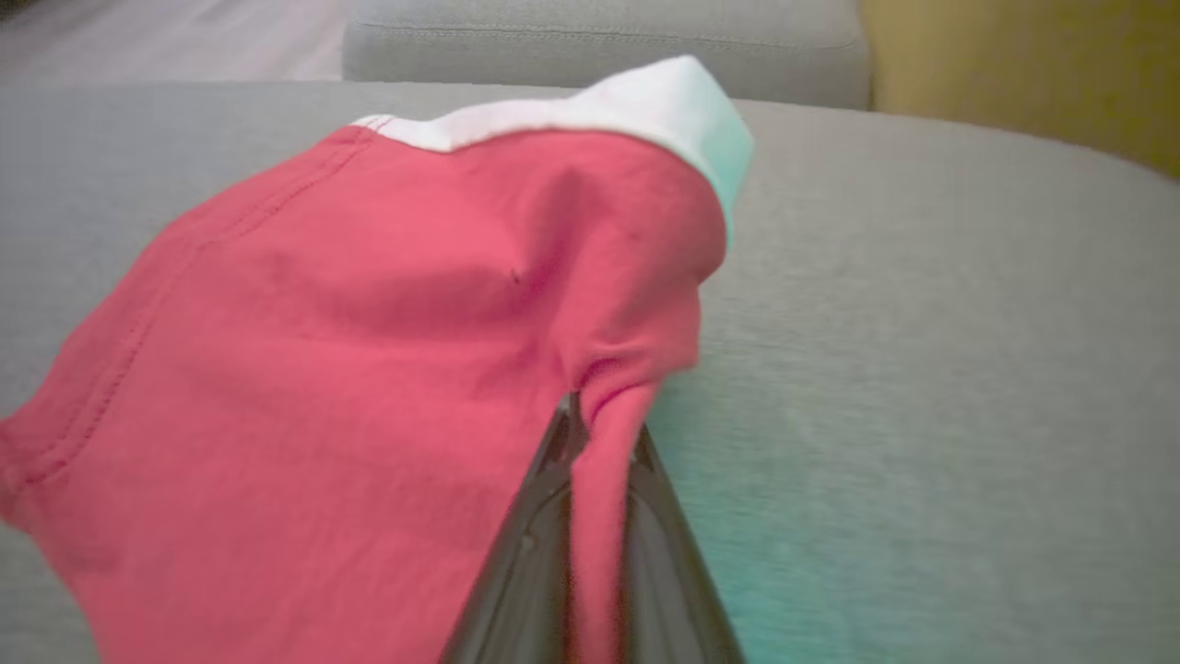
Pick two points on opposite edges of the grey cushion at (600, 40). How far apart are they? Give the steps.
True span ≈ 52.5 cm
Opposite edges: (347, 27), (867, 54)
Span in the image = √((867 − 347)² + (54 − 27)²) = 521 px
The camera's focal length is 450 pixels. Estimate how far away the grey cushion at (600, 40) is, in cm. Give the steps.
Distance = focal length × true span / span in the image = 450 × 52.5 / 521 = 45.3 cm
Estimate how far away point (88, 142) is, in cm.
26.0
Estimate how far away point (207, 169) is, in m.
0.229
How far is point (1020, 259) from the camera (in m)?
0.187
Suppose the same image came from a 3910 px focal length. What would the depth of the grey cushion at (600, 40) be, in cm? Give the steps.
Distance = focal length × true span / span in the image = 3910 × 52.5 / 521 = 394.0 cm
